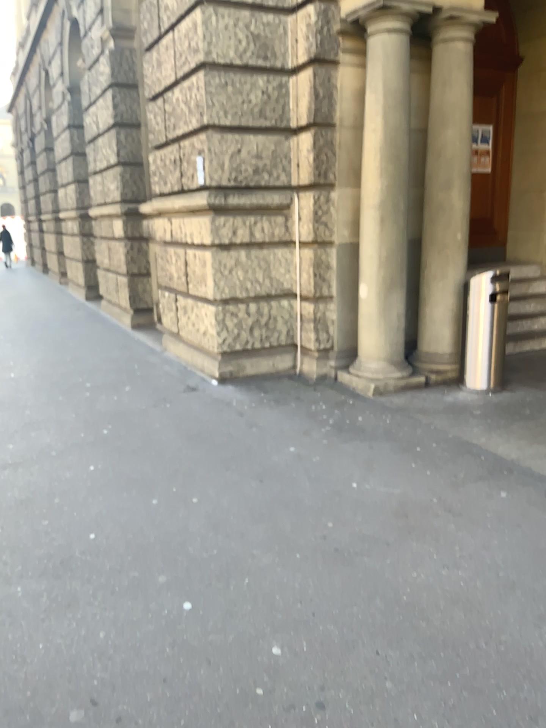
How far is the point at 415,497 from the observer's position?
11.2 ft

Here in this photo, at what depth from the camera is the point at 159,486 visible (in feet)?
11.9

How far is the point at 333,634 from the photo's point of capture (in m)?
2.31

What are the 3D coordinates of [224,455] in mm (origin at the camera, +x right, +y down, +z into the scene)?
(-315, 663, 4078)

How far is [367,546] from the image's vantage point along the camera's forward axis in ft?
9.62

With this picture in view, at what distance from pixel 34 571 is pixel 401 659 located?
1649 millimetres

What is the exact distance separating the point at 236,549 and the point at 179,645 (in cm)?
70

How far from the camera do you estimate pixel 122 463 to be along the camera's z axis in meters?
3.96

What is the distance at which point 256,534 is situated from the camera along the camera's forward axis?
3053mm

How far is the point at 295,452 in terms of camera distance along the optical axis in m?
4.12

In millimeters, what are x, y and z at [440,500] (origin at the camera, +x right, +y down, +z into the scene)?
(935, 800, 3373)

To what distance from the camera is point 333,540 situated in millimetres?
2988

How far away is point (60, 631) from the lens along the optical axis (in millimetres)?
2348

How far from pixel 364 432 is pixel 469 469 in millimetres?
893

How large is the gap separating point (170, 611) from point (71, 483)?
4.86ft

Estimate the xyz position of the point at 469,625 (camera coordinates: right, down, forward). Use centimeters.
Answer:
(76, 104, 235)

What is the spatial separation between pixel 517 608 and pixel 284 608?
0.93 m
